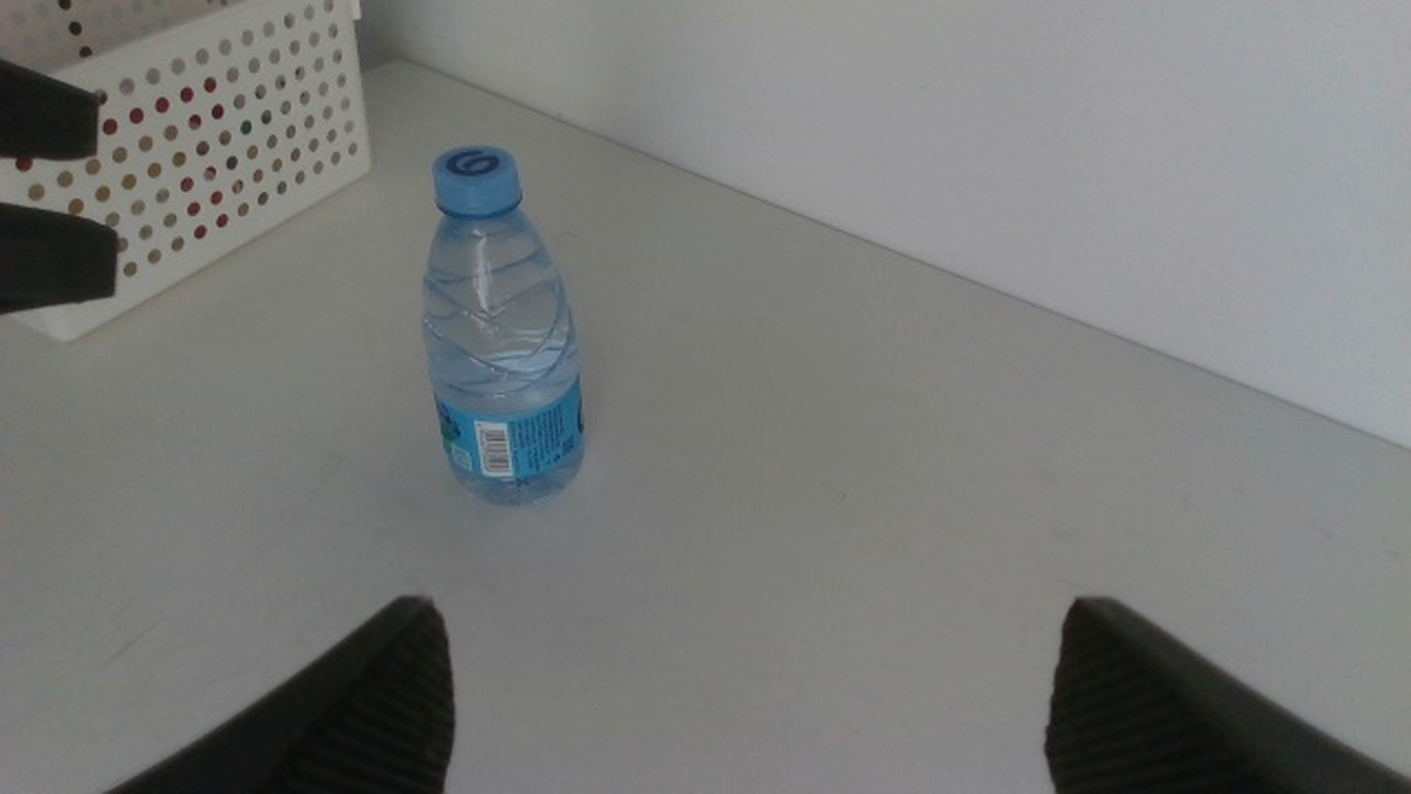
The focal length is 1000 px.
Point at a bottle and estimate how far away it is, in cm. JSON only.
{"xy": [503, 331], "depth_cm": 40.8}
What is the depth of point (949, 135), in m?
0.581
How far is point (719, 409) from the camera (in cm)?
53.2
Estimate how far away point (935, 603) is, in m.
0.438
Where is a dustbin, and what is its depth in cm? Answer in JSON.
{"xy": [223, 133], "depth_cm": 57.7}
